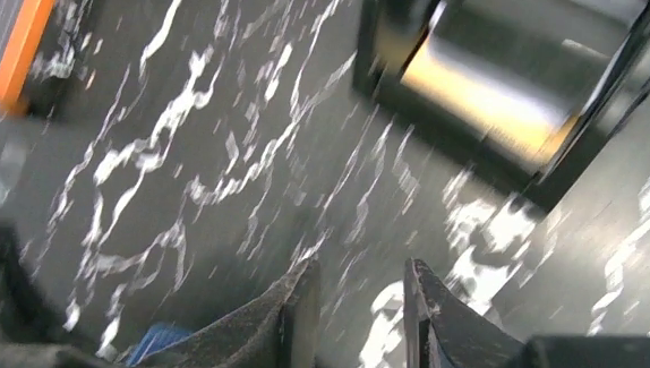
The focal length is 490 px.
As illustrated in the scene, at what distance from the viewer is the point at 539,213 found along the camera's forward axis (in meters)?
0.250

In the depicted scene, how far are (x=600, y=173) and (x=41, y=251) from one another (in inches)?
14.50

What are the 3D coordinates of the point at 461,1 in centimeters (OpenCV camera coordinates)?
(7.1, -9.4, 25.1)

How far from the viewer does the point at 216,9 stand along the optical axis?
33.4cm

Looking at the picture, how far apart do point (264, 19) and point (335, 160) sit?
0.103 metres

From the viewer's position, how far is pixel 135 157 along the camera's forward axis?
13.61 inches

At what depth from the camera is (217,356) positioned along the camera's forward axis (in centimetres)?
7.6

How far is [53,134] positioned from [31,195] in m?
0.047

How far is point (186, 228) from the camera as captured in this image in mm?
326

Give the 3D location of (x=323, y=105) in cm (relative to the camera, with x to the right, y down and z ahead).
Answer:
(0.0, -4.7, 30.1)

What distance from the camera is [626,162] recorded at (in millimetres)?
236

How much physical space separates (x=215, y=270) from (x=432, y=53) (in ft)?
0.605

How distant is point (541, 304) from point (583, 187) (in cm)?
6.5

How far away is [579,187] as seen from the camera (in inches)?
9.60

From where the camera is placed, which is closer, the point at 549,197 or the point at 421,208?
the point at 549,197

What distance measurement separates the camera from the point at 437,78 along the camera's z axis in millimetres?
265

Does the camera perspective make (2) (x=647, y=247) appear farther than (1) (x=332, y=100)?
No

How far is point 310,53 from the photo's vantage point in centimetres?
30.7

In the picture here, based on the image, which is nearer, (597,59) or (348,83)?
(597,59)

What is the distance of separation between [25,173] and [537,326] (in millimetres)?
361

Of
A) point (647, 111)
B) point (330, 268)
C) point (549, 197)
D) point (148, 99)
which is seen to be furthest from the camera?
point (148, 99)

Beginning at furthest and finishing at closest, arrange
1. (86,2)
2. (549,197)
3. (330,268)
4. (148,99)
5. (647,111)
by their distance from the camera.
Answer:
1. (86,2)
2. (148,99)
3. (330,268)
4. (647,111)
5. (549,197)

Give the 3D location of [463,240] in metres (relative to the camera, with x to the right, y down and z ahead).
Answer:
(0.077, 0.031, 0.262)
